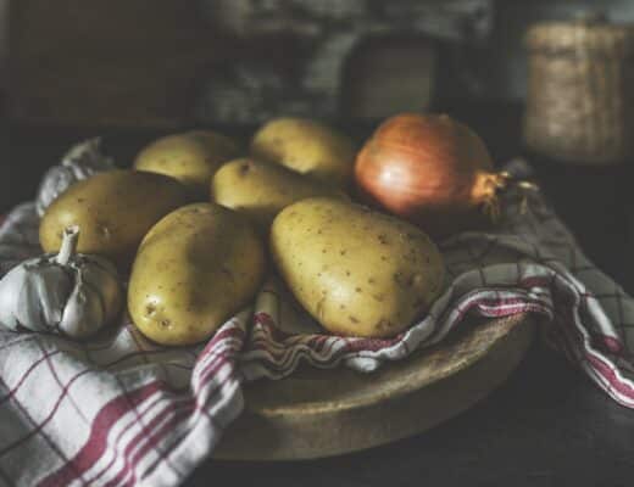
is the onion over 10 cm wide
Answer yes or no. No
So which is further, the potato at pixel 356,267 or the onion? Between the potato at pixel 356,267 and the onion, the greater distance from the camera belongs to the onion.
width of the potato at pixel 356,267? The width of the potato at pixel 356,267 is 6.5 cm.
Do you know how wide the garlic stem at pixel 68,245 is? The width across the garlic stem at pixel 68,245 works out to 0.7 cm.
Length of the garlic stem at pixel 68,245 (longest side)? Based on the photo, the length of the garlic stem at pixel 68,245 is estimated at 2.1 cm.
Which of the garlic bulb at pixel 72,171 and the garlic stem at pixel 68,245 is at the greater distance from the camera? Looking at the garlic bulb at pixel 72,171 and the garlic stem at pixel 68,245, the one further back is the garlic bulb.
